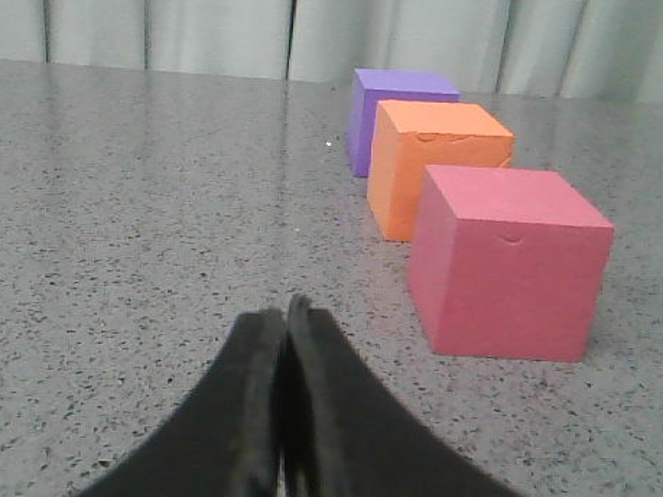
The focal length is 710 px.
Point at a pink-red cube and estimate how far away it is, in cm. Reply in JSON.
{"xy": [510, 246], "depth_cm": 26.8}
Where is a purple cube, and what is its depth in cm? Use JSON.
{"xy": [373, 84], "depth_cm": 45.6}
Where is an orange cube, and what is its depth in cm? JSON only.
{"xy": [418, 135], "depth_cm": 35.9}
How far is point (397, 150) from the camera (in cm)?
36.4
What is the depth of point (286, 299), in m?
0.317
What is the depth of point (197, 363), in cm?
27.0
